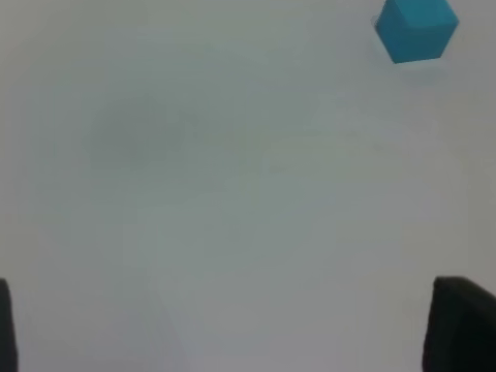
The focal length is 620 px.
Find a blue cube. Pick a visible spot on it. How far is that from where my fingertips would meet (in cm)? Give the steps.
Where the fingertips would meet: pixel (226, 298), depth: about 12.4 cm
Blue cube: pixel (415, 27), depth: about 44.4 cm
Ahead = object depth - fingertip depth = 44.4 - 12.4 = 32.0 cm
Right of the fingertips: about 14.2 cm
Down from the fingertips: about -11.3 cm
Straight-line distance = sqrt(ahead^2 + right^2 + down^2) = sqrt(32.0^2 + 14.2^2 + (-11.3)^2) = 36.8 cm
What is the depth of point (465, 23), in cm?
50.6
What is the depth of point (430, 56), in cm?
47.3
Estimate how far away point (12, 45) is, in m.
0.439
